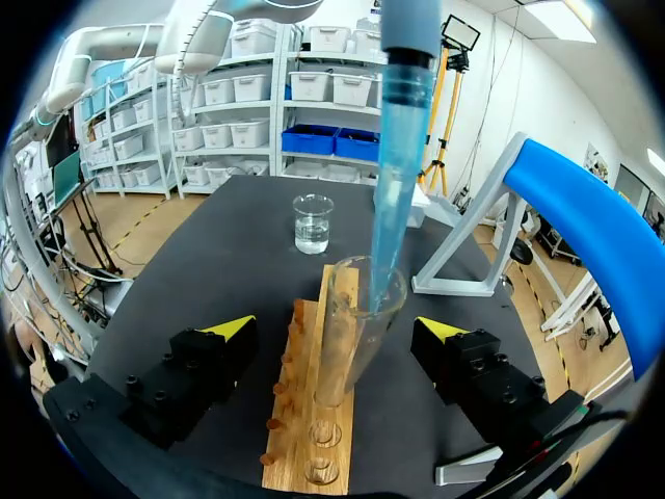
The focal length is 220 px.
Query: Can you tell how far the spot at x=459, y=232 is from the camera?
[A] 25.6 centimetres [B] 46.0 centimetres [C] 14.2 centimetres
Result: [A]
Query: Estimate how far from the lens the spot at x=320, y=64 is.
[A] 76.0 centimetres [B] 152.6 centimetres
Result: [B]
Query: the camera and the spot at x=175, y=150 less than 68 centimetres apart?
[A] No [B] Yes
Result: [A]
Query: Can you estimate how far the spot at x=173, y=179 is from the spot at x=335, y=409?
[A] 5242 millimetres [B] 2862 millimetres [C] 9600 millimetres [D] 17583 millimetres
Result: [B]
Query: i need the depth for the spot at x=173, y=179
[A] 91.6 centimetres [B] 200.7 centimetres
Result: [B]
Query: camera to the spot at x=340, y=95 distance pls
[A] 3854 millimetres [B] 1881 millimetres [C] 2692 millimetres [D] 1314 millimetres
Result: [D]
